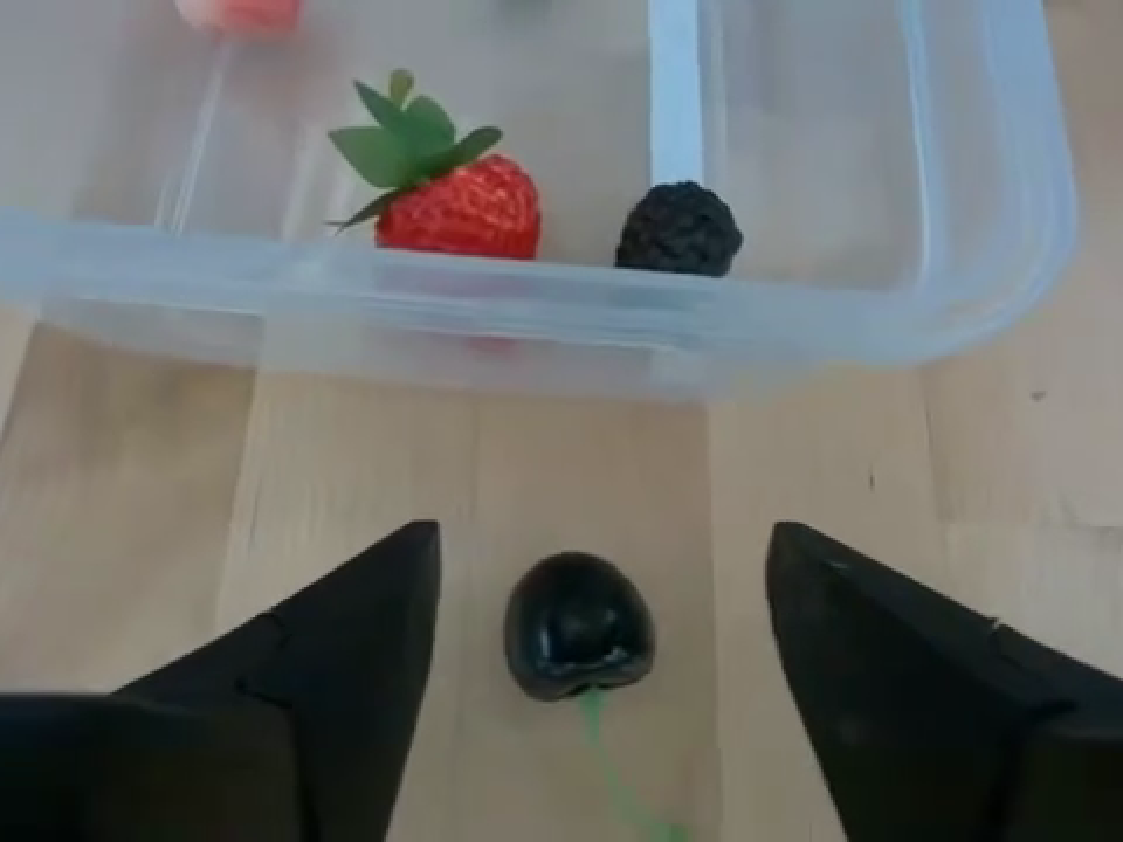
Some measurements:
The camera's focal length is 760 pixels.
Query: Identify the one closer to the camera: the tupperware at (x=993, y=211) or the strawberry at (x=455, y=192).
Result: tupperware
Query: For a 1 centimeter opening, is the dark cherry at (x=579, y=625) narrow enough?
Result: no
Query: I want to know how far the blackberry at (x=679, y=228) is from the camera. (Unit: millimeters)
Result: 142
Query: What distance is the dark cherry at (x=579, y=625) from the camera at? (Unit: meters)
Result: 0.126
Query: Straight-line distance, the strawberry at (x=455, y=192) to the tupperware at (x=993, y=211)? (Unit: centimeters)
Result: 8.5
